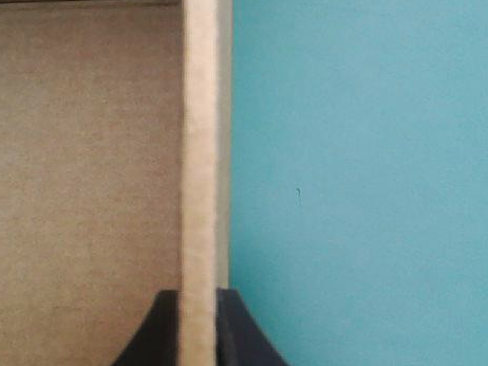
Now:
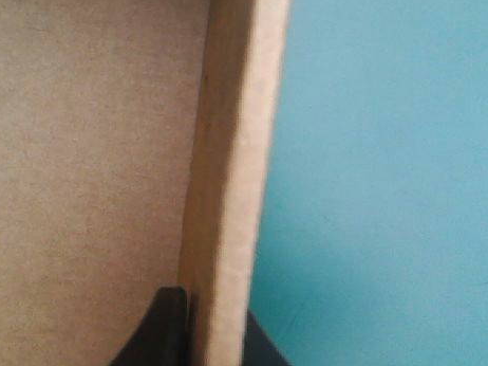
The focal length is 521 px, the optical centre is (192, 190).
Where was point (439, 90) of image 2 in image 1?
[264, 198]
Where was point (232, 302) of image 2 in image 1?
moved
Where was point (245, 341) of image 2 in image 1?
on the gripper
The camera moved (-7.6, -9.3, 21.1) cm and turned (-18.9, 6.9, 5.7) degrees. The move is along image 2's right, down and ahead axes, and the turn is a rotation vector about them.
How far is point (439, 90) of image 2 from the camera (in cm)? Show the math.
In image 1: (264, 198)
Lens distortion: small
Corrected for the turn = (264, 198) rotated by (18.9, -6.9, -5.7) degrees = (194, 17)
Disparity in x = 194 - 439 = -245 px
Pixels from centre = 194 - 192 = 2 px
Depth = (focal length * move right - pixels from centre * move ahead) / disparity = (521 * (-7.6) - 2 * 21.1) / (-245) = (-3959.6 - 42.2) / (-245) = -4001.8 / (-245) = 16.3 cm
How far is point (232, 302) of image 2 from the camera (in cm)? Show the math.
In image 1: it moved, so can't triangulate
Depth by eye ~ 7.2 cm
